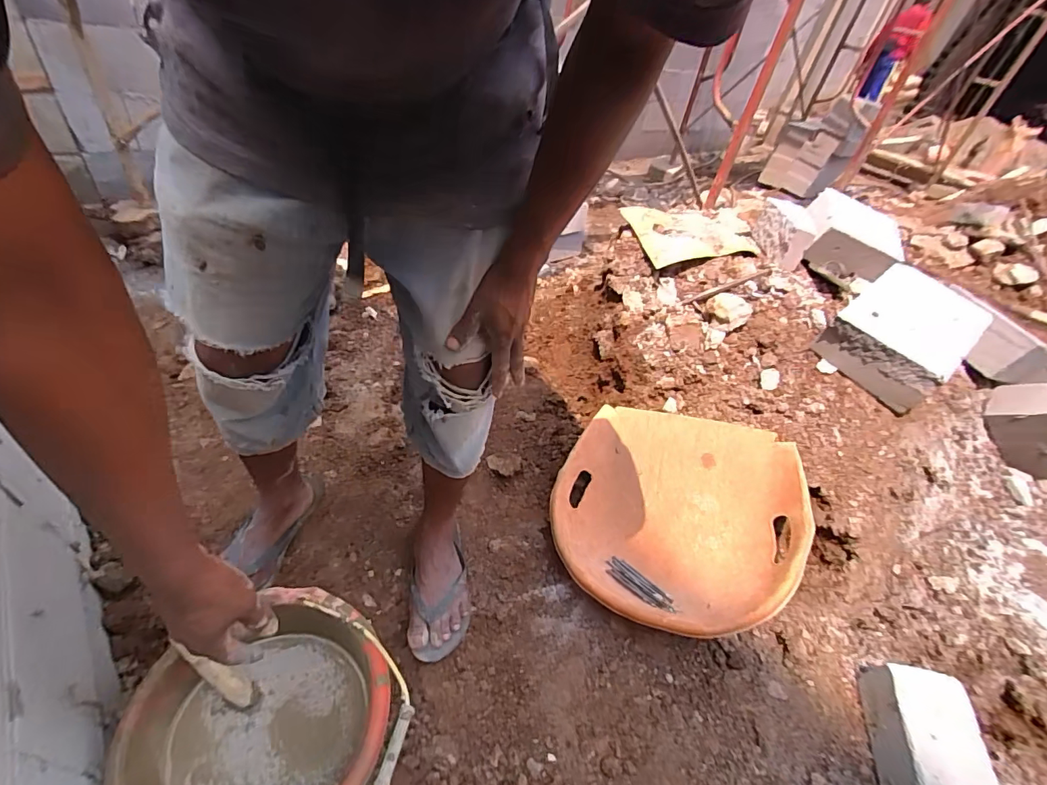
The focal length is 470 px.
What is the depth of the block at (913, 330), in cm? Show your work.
Edge pixels: (941, 283), (861, 387)
Actual size ≈ 27.6 cm
Apparent size = √((941 − 861)² + (387 − 283)²) = 131 px
Distance from the camera = focal length × actual size / apparent size = 470 × 27.6 / 131 = 99.0 cm
